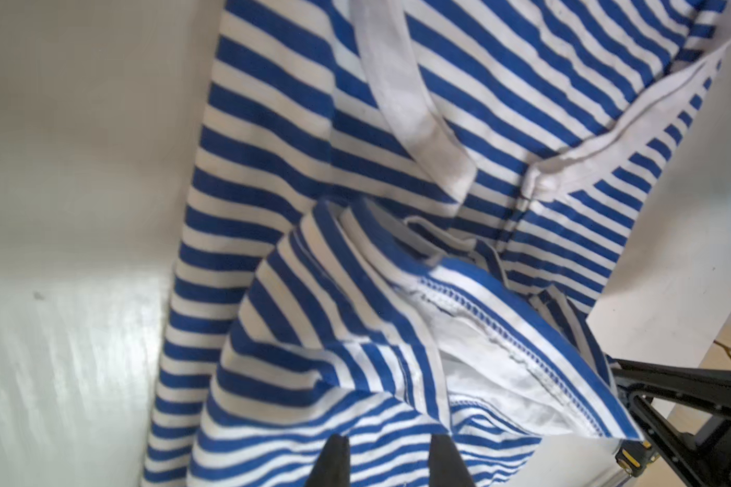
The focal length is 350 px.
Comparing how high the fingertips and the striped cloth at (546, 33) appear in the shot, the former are lower.
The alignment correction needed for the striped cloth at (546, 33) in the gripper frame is 56 mm to the right and 98 mm up.
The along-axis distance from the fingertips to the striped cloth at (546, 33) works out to 79 mm.
